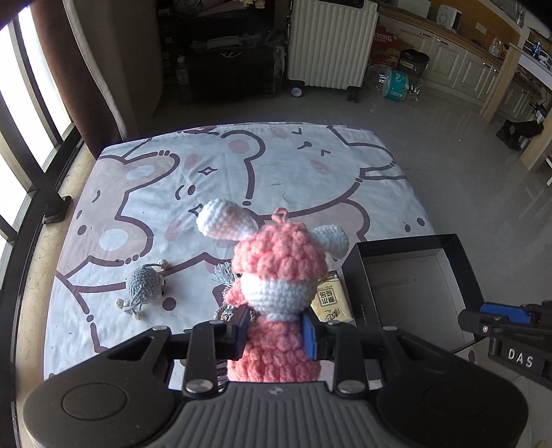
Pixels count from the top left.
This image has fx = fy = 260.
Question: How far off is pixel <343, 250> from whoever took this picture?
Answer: 6.3 inches

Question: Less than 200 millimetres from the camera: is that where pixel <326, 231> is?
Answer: yes

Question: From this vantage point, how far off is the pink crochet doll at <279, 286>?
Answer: 5.2 inches

